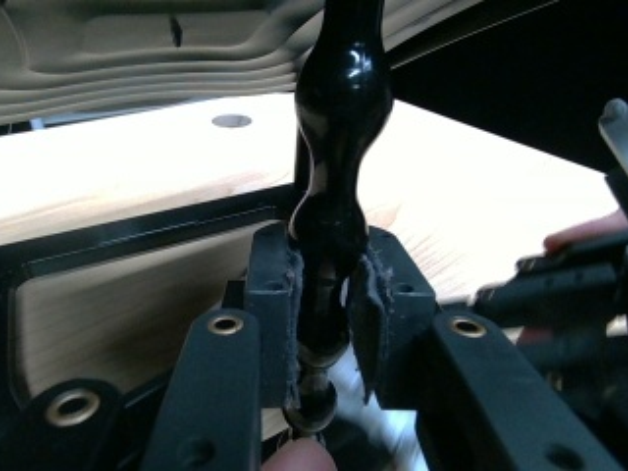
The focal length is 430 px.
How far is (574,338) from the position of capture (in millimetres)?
152

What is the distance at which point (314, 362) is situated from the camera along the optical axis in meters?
0.099

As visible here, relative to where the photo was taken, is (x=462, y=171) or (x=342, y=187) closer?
(x=342, y=187)

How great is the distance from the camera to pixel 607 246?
6.70 inches

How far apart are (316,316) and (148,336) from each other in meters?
0.169

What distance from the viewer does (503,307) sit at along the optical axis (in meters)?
0.180

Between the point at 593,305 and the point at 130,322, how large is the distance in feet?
0.730

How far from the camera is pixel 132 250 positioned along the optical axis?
293 millimetres

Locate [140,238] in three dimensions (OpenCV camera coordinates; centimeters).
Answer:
(-12.4, 0.2, 29.4)

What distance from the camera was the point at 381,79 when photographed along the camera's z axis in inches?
3.09

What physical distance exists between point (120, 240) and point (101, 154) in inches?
6.94

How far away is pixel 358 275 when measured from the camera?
9.1cm

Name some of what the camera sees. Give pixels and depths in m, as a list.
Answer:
- glossy black turned post [338,148]: 0.082 m

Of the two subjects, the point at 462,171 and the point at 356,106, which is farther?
the point at 462,171

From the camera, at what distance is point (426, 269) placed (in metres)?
0.305

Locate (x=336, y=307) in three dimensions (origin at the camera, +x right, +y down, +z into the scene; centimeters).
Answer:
(0.5, 1.6, 9.6)

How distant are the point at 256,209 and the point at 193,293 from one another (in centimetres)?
10.4

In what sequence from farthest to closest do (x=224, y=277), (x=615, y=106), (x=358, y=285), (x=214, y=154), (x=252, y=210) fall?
1. (x=214, y=154)
2. (x=252, y=210)
3. (x=224, y=277)
4. (x=615, y=106)
5. (x=358, y=285)
